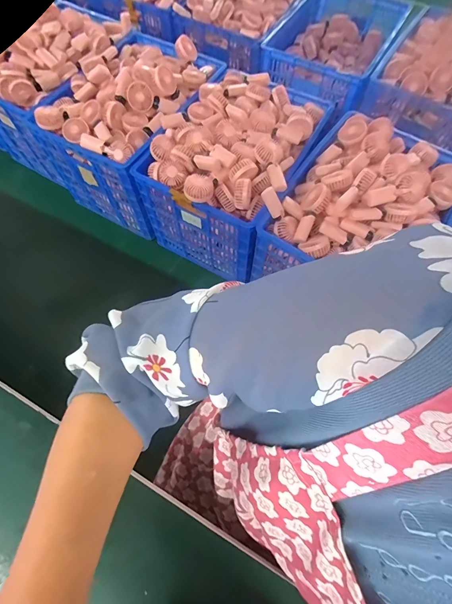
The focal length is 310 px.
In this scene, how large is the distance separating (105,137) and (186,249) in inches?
18.87

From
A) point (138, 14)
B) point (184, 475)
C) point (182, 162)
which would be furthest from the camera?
point (138, 14)

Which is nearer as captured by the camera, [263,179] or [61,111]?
[263,179]

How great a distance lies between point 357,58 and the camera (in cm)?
149.8

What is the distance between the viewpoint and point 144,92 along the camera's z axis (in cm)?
106.2

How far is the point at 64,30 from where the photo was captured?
1.238 metres

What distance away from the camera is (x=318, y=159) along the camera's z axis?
104.5 cm

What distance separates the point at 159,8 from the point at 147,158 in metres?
1.015

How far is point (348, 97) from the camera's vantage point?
1.263 meters

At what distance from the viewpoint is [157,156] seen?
101.5cm

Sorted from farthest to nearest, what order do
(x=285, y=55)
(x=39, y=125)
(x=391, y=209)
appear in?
(x=285, y=55), (x=39, y=125), (x=391, y=209)

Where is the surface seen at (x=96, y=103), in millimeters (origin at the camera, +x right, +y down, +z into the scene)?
(-453, -695, 1071)

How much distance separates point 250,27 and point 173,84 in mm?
561

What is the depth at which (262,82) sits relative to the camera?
113.7 cm

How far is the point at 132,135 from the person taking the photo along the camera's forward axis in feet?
3.477

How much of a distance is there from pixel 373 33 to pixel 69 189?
1.645m

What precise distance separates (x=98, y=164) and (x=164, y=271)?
1.561ft

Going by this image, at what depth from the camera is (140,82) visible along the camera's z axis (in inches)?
41.83

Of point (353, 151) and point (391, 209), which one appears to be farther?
point (353, 151)

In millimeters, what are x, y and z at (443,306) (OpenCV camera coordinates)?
(74, 2, 104)

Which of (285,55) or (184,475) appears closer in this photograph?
(184,475)

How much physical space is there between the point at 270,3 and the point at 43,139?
3.900 feet

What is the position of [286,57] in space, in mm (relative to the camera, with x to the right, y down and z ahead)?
(254, -1030, 1290)
